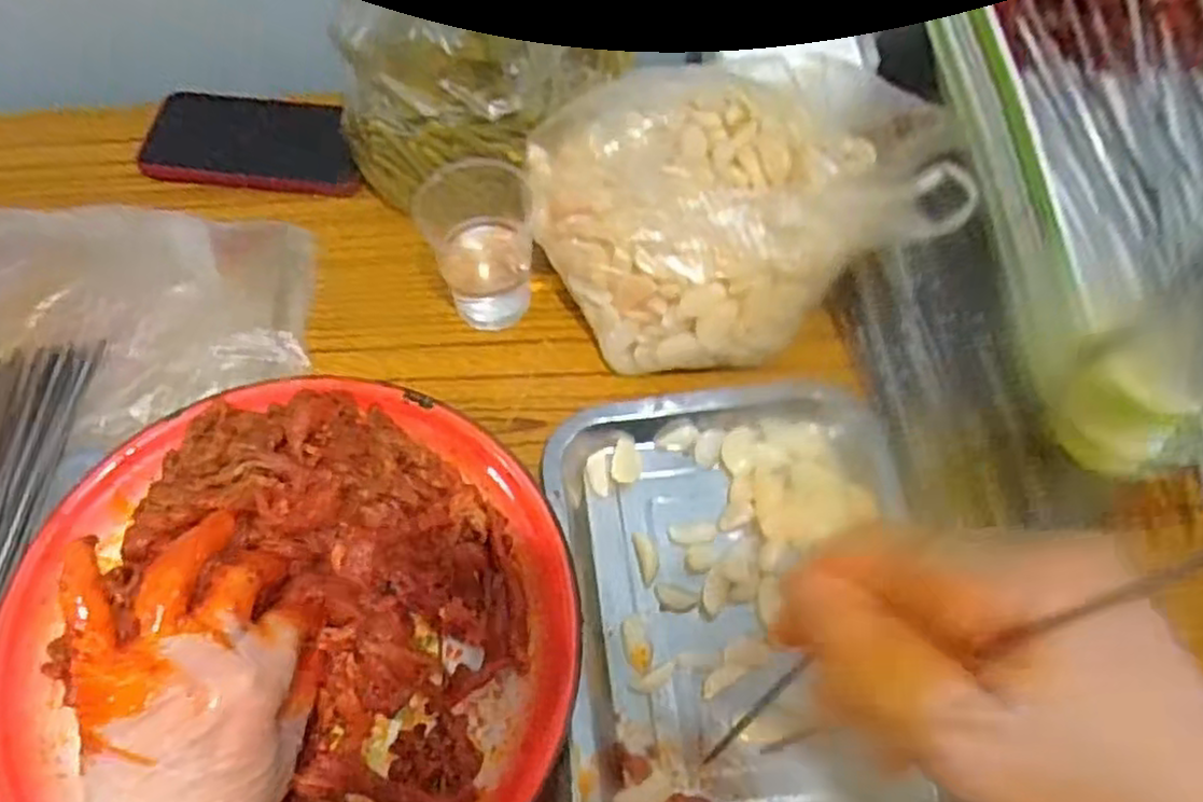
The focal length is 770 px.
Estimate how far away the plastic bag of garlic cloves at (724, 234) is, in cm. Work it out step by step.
Opposite edges: (530, 199), (977, 199)
Actual size ≈ 25.5 cm
Apparent size = 977 − 530 = 447 px
Distance = focal length × actual size / apparent size = 770 × 25.5 / 447 = 43.9 cm
